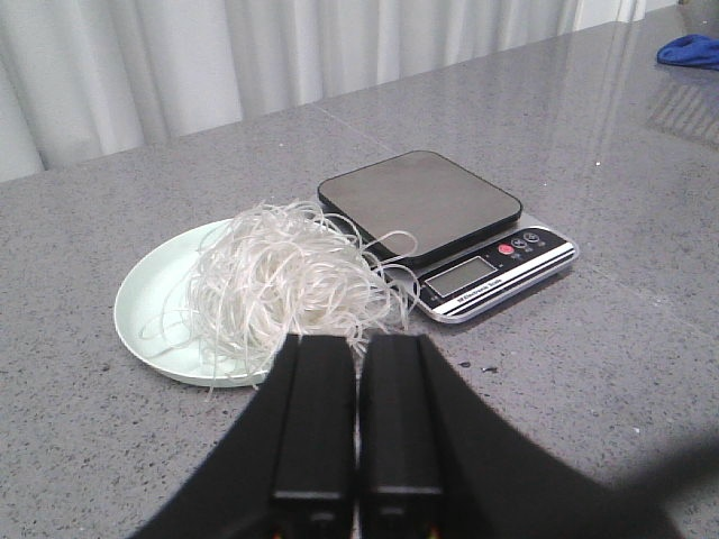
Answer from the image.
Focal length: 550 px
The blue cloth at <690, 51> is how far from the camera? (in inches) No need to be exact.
about 33 in
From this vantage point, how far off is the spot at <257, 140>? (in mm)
about 669 mm
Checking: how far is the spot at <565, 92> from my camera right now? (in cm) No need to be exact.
about 77 cm
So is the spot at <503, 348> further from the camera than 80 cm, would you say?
no
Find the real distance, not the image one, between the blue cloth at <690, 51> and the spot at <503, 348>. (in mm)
about 713 mm
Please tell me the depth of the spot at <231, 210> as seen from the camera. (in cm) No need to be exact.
about 54 cm
